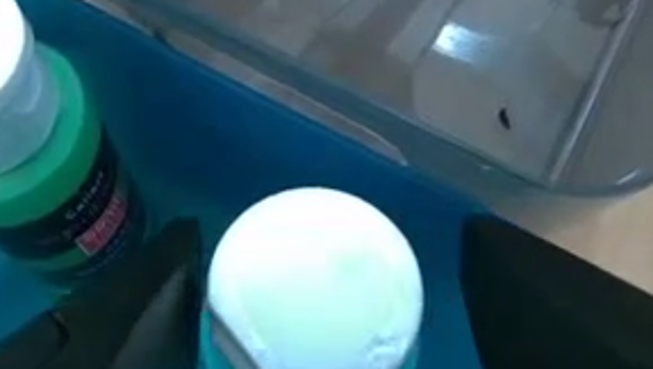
Query: closer to camera: pixel (114, 10) or the teal white-capped bottle @ (308, 306)?
Result: Comparing how far pixel (114, 10) and the teal white-capped bottle @ (308, 306) are from the camera, the nearer is the teal white-capped bottle @ (308, 306).
Query: Pixel (515, 329) from the teal white-capped bottle @ (308, 306), distance?
Result: Pixel (515, 329) and the teal white-capped bottle @ (308, 306) sit about 0.025 m from each other.
Query: How much distance separates the camera from pixel (326, 263)?
Result: The image puts pixel (326, 263) at a depth of 0.091 m.
